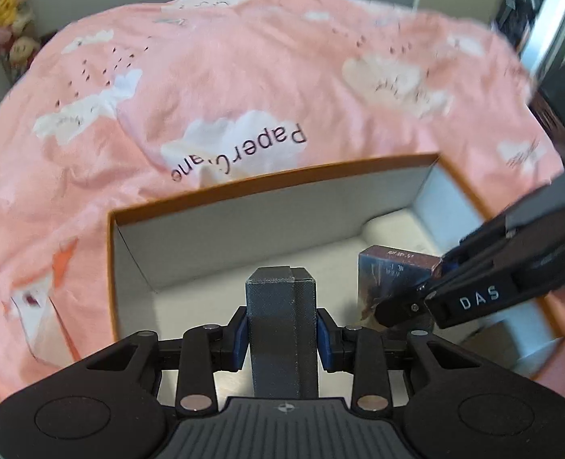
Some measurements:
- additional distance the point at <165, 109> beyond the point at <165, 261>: 8.7 cm
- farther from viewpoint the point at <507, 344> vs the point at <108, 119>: The point at <108, 119>
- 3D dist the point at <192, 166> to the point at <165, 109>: 9.2 cm
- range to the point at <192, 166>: 32.0 cm
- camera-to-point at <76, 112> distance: 39.9 cm
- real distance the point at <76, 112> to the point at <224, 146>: 31.4 cm
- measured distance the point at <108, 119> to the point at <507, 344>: 53.7 cm
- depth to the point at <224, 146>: 33.4 cm
